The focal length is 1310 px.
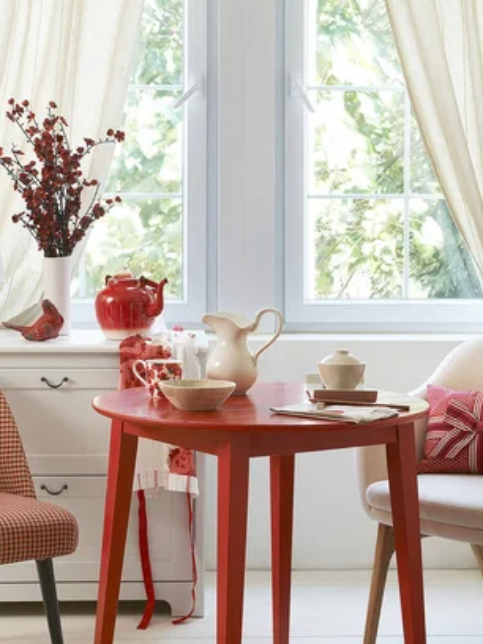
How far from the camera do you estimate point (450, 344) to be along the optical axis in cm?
394

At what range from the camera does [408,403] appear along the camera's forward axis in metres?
2.81

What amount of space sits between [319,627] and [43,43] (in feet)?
5.92

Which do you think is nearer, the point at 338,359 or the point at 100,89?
the point at 338,359

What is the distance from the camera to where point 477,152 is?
12.6 feet

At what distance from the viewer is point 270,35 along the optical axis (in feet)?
12.9

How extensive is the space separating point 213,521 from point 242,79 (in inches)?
52.0

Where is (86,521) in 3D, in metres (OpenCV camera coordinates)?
(-0.41, 0.53, 3.45)

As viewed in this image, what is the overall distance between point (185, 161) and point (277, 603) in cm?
147

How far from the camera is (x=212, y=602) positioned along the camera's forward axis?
3.63 metres

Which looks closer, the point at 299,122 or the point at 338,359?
the point at 338,359

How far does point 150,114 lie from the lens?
4.00m

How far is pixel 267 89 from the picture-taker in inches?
155

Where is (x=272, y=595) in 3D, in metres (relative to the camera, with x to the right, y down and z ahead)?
(0.08, 0.71, 3.35)

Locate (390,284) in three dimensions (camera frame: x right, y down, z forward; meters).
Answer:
(0.47, -0.12, 4.10)

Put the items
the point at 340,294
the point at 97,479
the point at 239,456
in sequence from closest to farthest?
the point at 239,456
the point at 97,479
the point at 340,294

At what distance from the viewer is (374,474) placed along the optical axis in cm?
319

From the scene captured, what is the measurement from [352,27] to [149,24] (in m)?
0.62

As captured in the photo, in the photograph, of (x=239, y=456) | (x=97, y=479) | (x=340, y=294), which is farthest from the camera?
(x=340, y=294)

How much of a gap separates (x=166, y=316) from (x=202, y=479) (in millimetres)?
711

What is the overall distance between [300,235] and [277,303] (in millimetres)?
222

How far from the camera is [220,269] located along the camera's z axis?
3.97m

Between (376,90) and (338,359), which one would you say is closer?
(338,359)
